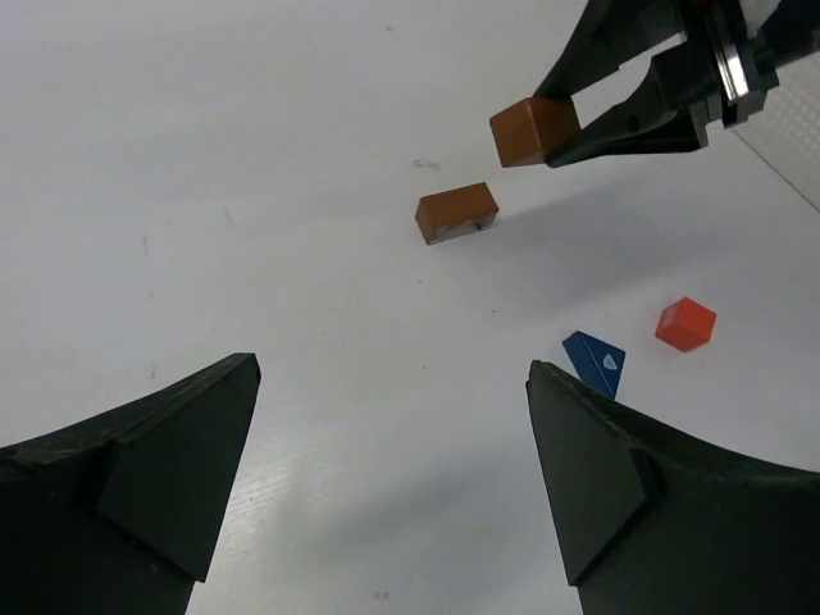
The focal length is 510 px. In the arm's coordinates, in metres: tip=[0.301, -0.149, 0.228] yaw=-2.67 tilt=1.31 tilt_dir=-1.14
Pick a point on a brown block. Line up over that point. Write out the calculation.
Brown block: at (536, 124)
Going straight down, the gripper lands at: (346, 463)
Offset right in the image ~ 0.084 m
Offset up in the image ~ 0.159 m
Image right, in the arm's axes = (cos(yaw), sin(yaw)) = (cos(-2.67), sin(-2.67)) = (-0.891, -0.454)
Image up, in the arm's axes = (-sin(yaw), cos(yaw)) = (0.454, -0.891)
Move = offset right * image right + offset up * image up = 0.084 * (-0.891, -0.454) + 0.159 * (0.454, -0.891) = (-0.003, -0.180) m
Goal = tip + move = (0.301, -0.149) + (-0.003, -0.180) = (0.298, -0.329) m
Distance to move = sqrt((-0.003)**2 + (-0.180)**2) = 0.180 m
Lined up before the move (within 0.02 m)? 0.180 >= 0.02, so no
